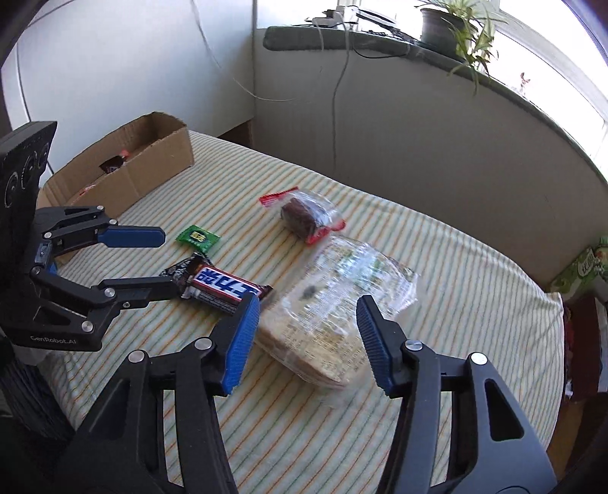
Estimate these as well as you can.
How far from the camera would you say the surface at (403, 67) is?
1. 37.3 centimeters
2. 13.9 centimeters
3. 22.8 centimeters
1
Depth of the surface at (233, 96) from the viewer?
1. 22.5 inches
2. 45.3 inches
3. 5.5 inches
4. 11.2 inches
1
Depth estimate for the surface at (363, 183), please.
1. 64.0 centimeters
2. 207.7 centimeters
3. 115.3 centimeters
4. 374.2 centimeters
1
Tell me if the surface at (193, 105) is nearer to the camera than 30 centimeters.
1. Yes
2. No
2
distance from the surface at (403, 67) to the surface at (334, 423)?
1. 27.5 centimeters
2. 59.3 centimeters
2
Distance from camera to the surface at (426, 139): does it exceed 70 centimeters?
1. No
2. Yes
1
